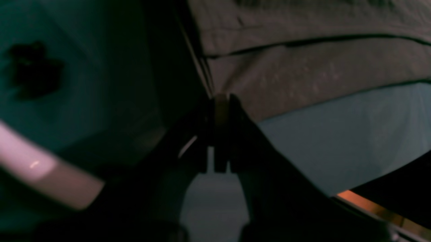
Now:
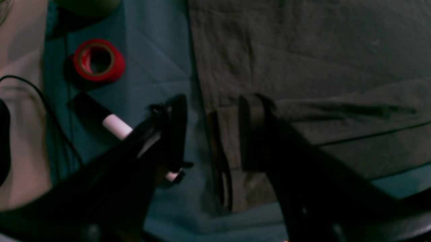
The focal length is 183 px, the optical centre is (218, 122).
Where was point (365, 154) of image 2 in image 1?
[346, 146]
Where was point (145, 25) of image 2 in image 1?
out of view
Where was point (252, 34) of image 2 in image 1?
out of view
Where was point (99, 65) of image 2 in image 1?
out of view
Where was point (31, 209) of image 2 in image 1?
on the gripper
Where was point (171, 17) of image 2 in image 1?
out of view
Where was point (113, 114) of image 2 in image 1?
out of view
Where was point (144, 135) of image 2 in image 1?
on the gripper
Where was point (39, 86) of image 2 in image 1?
out of view
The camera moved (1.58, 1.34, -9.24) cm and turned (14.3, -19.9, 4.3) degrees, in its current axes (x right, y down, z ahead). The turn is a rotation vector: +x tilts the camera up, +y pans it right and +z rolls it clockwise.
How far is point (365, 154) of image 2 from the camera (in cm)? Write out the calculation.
In image 1: (346, 146)
Lens distortion: small
Without the rotation = (346, 146) rotated by (-14.3, 19.9, -4.3) degrees = (502, 200)
Shift in x = 502 - 365 = 137 px
Pixels from centre = 502 - 218 = 284 px
Depth = (focal length * move right - pixels from centre * move ahead) / shift = (183 * 1.58 - 284 * (-9.24)) / 137 = (289.14 - (-2624.16)) / 137 = 2913.3 / 137 = 21.3 cm
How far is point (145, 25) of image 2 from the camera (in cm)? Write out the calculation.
In image 1: out of view, so can't triangulate
Estimated depth ~ 21.7 cm
